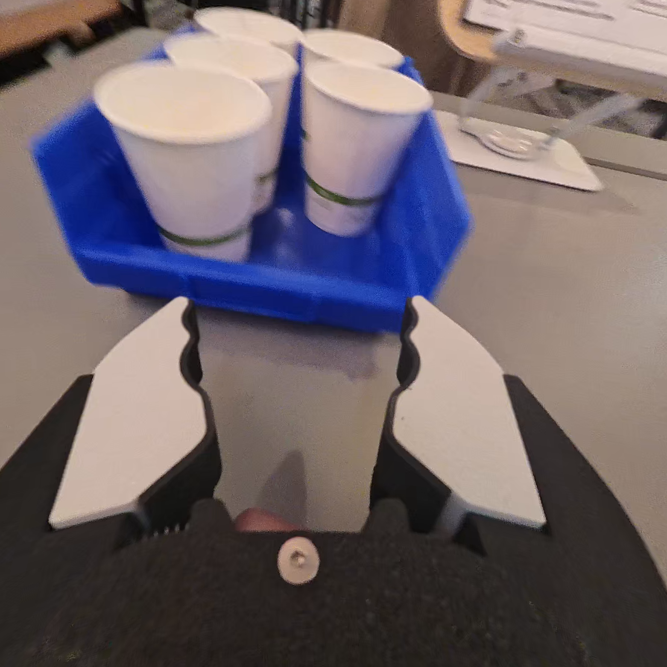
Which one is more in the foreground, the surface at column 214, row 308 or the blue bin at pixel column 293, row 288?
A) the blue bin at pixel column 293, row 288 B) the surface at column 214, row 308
A)
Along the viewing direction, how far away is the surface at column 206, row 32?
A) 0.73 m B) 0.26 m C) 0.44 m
B)
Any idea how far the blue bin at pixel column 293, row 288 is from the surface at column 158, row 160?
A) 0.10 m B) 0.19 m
A)
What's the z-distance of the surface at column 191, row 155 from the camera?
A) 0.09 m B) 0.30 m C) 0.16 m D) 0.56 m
C)
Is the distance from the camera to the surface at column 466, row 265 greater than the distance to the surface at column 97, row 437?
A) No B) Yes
B)
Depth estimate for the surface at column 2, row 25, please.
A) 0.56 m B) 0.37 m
B)
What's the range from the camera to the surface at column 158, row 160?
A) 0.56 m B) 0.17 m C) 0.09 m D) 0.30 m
B)
